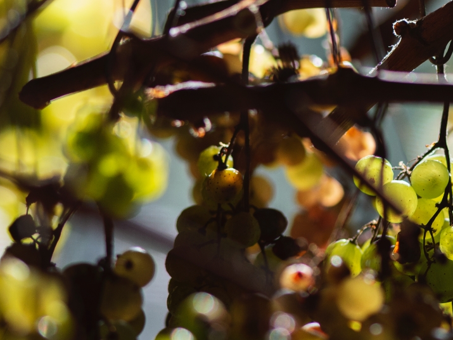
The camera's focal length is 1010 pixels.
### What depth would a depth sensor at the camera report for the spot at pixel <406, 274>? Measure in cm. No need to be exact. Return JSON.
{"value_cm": 34}

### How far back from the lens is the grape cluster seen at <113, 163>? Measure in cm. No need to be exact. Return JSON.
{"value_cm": 32}

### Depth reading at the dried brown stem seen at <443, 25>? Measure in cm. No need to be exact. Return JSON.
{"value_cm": 34}

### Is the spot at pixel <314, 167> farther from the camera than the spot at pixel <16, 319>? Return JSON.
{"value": true}

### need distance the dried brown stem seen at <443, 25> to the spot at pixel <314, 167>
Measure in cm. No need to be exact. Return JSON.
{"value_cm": 11}

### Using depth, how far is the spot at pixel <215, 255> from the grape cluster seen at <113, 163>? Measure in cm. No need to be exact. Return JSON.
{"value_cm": 5}

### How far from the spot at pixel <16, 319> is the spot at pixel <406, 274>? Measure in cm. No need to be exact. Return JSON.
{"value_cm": 13}

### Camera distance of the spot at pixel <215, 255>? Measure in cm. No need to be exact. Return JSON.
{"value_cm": 34}

